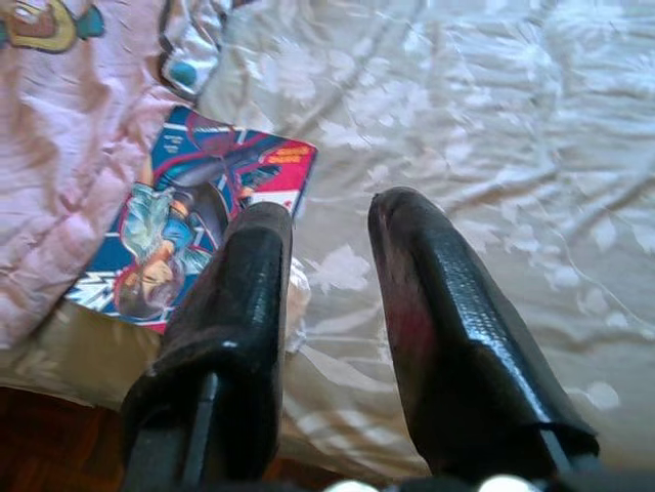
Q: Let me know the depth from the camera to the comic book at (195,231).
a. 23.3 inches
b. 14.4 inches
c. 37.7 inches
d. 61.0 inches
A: b.
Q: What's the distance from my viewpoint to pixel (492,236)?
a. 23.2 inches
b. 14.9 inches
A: b.
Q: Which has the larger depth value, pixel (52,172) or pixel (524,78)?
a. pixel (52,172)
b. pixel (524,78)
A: b.
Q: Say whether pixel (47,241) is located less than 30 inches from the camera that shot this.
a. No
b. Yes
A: b.
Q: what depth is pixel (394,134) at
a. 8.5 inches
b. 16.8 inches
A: b.
